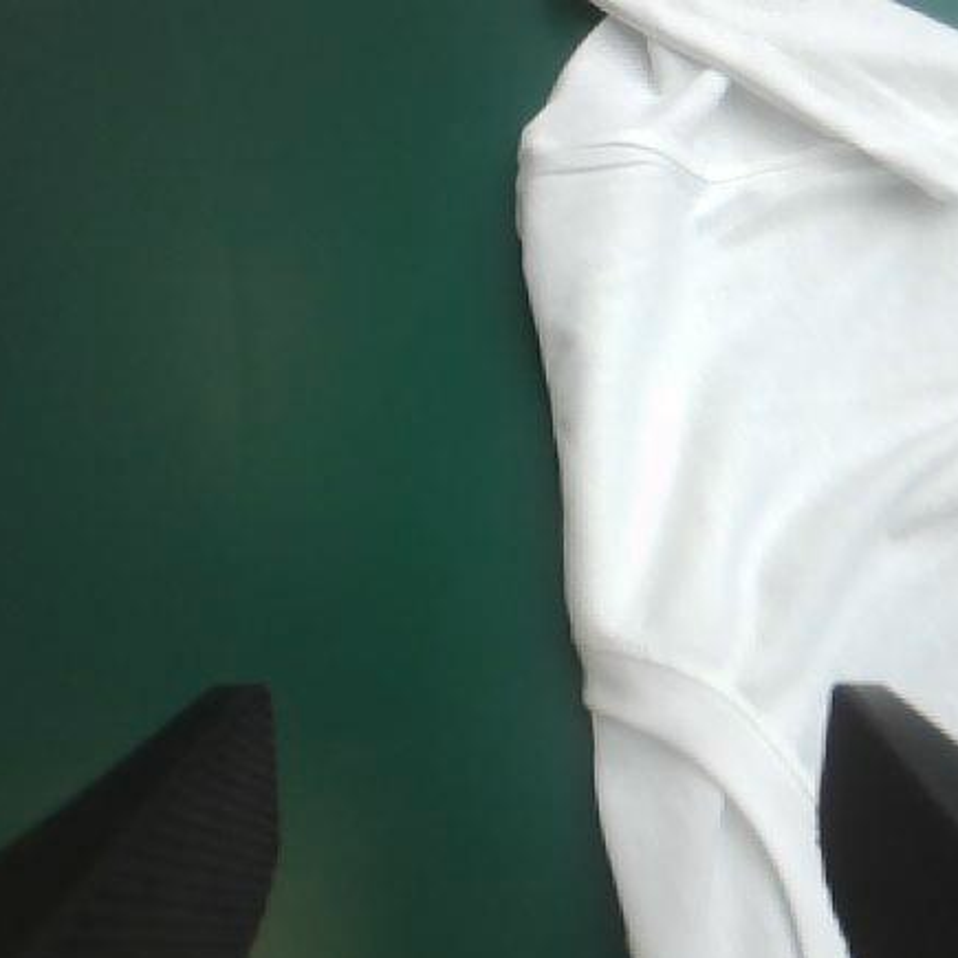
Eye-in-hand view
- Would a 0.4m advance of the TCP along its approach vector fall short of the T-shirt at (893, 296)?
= No.
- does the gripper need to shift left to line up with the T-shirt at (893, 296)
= No.
